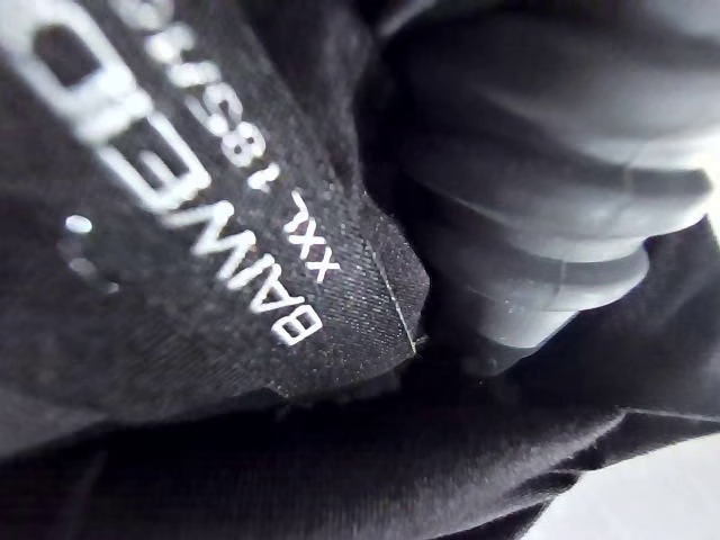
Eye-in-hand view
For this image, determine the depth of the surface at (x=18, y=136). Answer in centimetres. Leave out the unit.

3.1

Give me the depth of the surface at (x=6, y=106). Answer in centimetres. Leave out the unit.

3.0

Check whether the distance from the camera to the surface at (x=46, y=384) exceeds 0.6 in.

yes

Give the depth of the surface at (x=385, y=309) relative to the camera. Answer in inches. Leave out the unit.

2.5

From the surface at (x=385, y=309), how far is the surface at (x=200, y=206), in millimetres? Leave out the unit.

35

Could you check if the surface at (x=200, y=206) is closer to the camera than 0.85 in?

no

